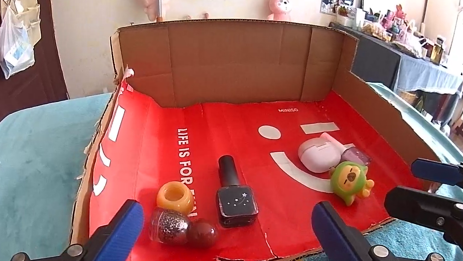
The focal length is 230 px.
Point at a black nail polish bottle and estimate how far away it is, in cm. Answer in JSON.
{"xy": [235, 200], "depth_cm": 19.5}
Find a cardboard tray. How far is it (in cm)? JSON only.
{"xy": [182, 62], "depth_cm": 30.4}
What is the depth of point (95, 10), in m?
1.00
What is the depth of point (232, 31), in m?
0.29
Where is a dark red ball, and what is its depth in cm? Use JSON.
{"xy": [202, 233], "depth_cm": 17.0}
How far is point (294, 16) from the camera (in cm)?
129.3
